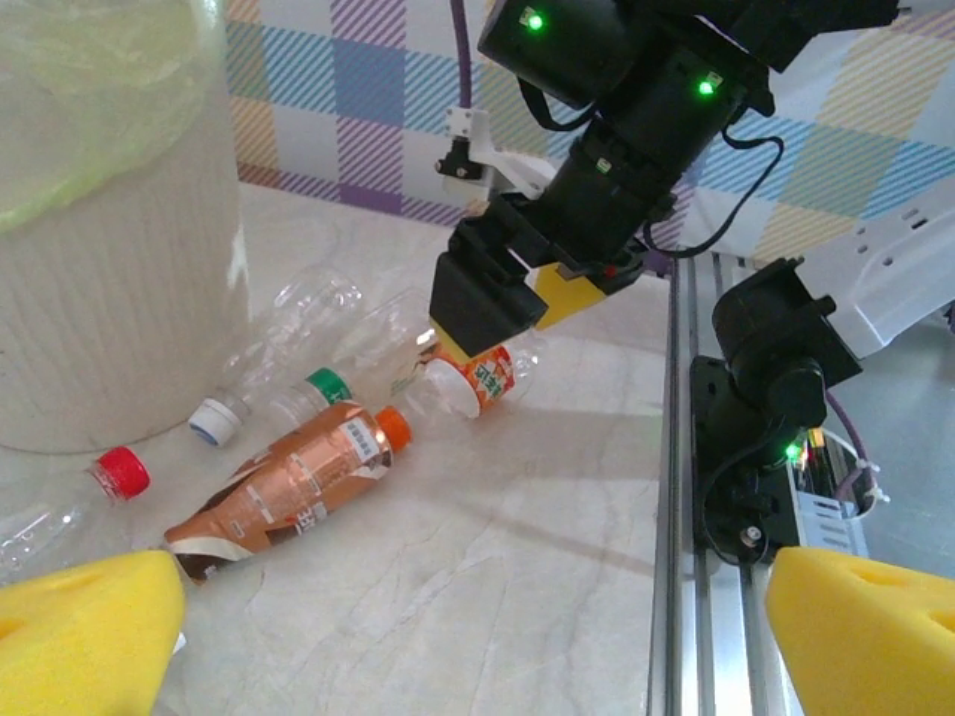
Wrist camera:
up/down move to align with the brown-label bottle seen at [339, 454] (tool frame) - 13.6 centimeters down
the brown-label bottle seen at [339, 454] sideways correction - 7.9 centimeters to the left
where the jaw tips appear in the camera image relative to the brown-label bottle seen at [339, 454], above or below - below
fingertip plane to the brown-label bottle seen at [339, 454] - 22.8 centimeters
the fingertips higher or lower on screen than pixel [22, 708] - higher
